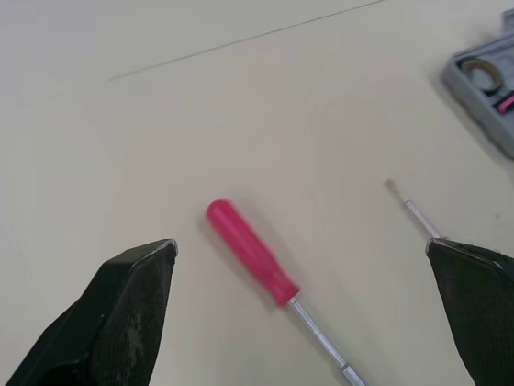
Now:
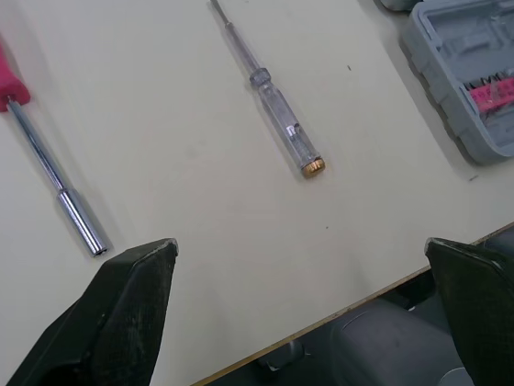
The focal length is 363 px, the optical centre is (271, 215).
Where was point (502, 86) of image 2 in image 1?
out of view
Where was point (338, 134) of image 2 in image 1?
hidden
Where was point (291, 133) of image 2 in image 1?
hidden
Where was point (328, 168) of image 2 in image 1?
hidden
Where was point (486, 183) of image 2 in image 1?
out of view
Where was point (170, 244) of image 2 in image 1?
on the gripper
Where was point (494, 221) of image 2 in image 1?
out of view
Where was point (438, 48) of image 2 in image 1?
out of view
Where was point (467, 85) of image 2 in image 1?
out of view
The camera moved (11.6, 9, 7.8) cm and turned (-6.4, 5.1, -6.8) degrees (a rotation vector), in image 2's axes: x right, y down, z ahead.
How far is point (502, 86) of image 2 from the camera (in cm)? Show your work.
Match in image 1: out of view, so can't triangulate
Depth by eye ≈ 23.9 cm
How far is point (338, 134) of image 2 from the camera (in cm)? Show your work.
Match in image 1: hidden, so can't triangulate
Depth by eye ≈ 21.5 cm
